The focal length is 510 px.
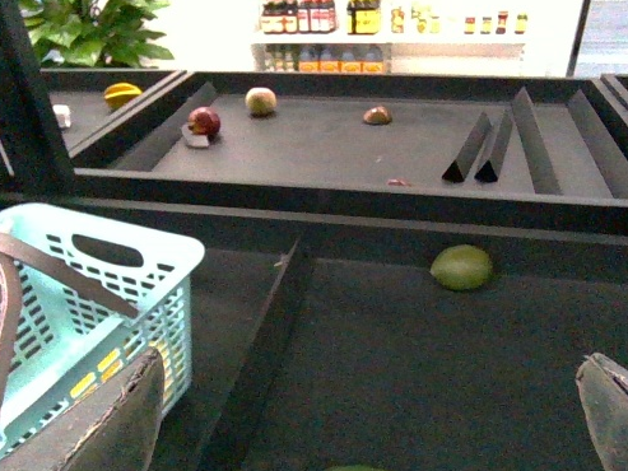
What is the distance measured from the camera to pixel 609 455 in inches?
3.41

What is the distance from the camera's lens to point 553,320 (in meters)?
0.699

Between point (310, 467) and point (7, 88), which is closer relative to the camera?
point (310, 467)

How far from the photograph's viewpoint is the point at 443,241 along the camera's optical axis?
0.781 metres

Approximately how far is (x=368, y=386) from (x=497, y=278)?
1.001 ft

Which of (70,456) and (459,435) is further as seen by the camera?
(459,435)

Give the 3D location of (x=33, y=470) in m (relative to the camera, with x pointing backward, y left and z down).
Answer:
(-0.067, 0.037, 0.031)

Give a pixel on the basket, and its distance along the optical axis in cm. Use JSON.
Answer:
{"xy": [164, 256], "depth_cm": 52.7}

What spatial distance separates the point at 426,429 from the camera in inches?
21.87

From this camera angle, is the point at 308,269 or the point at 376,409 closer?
the point at 376,409

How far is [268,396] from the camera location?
0.612 m

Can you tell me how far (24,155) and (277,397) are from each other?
0.649 m

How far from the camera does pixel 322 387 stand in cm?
62.0

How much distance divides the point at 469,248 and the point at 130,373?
0.718 meters

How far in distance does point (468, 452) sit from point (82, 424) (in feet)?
1.741

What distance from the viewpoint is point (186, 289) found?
532 millimetres

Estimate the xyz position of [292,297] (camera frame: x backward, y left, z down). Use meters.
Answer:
(-0.731, 0.031, 0.089)

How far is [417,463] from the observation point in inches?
20.32
